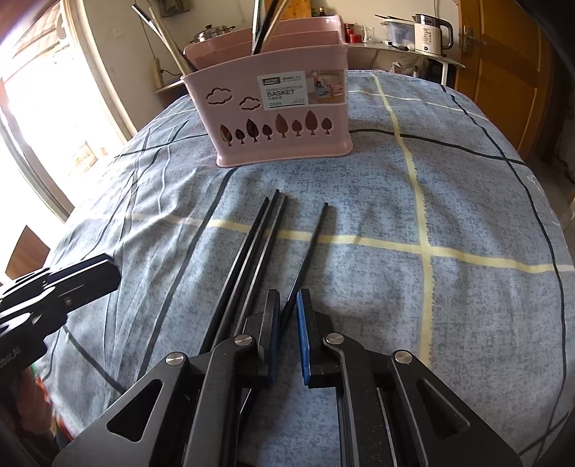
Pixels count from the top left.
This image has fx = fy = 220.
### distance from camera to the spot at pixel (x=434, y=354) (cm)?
9.0 cm.

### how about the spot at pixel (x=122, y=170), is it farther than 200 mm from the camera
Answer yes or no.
Yes.

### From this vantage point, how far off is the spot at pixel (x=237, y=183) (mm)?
192 mm.

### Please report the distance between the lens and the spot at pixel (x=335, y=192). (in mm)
170 mm.

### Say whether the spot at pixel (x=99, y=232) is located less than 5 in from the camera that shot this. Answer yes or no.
No.

